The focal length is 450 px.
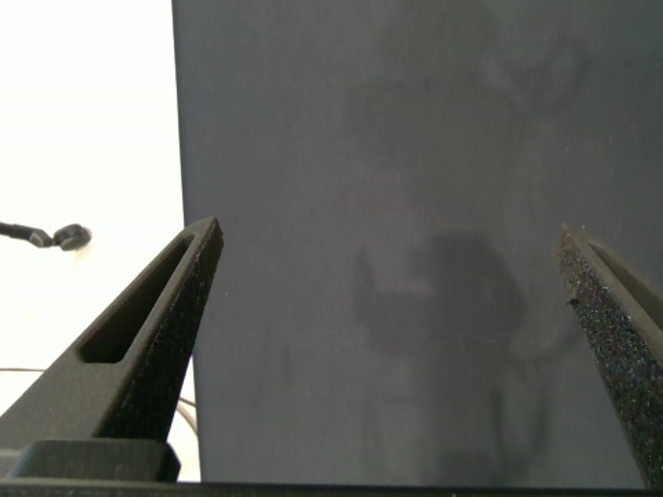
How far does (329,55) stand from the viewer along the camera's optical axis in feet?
1.186

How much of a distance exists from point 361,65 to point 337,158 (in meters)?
0.075

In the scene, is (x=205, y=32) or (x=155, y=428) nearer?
(x=155, y=428)

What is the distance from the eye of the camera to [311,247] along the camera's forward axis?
0.375 m

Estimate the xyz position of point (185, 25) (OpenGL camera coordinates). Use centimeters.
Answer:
(-12.6, 19.4, -39.3)

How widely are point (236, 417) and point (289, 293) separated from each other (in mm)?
124

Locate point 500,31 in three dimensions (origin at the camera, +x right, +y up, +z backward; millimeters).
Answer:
(126, 162, -326)

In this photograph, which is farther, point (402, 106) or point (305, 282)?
point (305, 282)

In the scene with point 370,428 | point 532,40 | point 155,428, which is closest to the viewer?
point 155,428

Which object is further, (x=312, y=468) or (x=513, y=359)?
(x=312, y=468)

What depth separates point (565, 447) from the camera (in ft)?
1.083

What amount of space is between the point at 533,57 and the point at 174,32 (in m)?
0.300

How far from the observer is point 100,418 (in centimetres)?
6.9

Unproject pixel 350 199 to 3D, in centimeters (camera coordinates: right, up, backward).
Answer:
(1.6, 4.0, -36.4)

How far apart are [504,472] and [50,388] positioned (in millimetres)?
359

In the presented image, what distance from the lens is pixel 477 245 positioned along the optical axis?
1.116 feet

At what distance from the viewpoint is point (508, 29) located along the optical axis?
0.325 m

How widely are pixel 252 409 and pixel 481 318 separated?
213mm

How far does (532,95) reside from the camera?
1.061ft

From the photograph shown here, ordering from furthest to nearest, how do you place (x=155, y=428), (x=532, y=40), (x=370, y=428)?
(x=370, y=428) > (x=532, y=40) > (x=155, y=428)

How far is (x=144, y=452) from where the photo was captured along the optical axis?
0.064 metres

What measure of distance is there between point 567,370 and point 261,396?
0.820 ft

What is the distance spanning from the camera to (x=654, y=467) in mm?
80
